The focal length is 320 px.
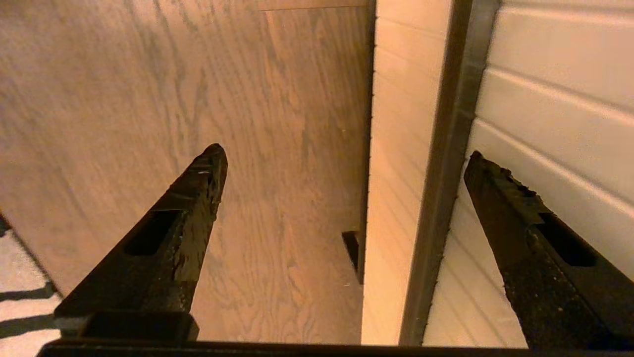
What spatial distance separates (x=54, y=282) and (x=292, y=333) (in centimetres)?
38.9

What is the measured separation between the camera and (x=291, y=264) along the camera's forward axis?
1.686ft

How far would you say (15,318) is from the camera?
459 millimetres

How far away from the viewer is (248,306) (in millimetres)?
544

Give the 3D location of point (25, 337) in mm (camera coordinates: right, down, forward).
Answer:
(-446, 239, 480)

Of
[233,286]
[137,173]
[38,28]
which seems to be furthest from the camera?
[233,286]

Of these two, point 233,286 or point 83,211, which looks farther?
point 233,286

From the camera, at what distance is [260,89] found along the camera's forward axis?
36.3 centimetres

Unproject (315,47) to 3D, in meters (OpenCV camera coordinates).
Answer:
(-0.003, -0.147, 0.353)

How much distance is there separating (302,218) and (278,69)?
0.705 feet

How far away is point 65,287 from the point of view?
45.1 cm

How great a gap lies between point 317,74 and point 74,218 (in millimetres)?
354

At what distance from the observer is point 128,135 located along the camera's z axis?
36.0cm

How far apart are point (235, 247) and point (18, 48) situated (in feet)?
1.070

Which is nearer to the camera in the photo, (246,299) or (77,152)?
(77,152)

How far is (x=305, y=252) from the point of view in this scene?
506 millimetres

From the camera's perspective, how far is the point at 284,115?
0.384 m

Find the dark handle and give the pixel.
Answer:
[445,148]
